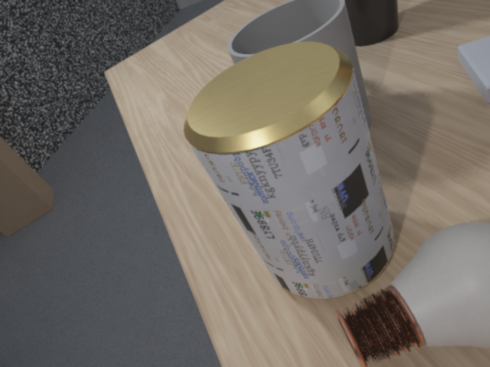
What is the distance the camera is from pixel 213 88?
171 millimetres

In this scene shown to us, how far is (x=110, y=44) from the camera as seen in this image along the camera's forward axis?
2.80m

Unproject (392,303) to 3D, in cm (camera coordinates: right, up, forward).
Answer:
(5.7, -4.6, 14.7)

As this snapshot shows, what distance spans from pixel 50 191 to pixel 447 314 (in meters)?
2.02

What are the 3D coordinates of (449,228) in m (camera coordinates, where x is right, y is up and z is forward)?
(0.082, -0.018, 0.152)

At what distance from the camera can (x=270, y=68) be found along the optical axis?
0.533 feet

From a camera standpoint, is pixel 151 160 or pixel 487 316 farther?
pixel 151 160

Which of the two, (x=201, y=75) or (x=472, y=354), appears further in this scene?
(x=201, y=75)

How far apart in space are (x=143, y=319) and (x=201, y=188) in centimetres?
88.6

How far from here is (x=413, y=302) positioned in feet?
0.47

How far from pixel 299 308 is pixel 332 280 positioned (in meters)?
0.03

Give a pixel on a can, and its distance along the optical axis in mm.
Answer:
(297, 167), 137 mm

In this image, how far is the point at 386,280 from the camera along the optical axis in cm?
19.2

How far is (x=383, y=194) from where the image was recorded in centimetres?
18.2

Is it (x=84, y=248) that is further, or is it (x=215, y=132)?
(x=84, y=248)

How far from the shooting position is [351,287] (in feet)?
0.61

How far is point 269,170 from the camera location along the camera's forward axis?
13.8 cm

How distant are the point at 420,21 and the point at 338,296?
30.2 cm
